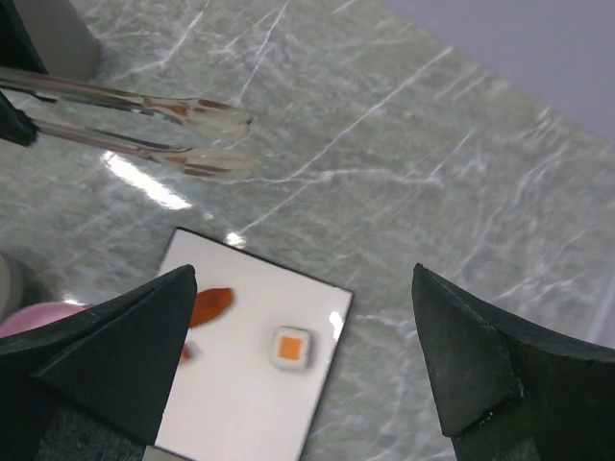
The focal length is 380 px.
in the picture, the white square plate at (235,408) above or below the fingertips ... below
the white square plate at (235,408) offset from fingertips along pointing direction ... 24 millimetres
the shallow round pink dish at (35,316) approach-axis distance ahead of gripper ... 92 millimetres
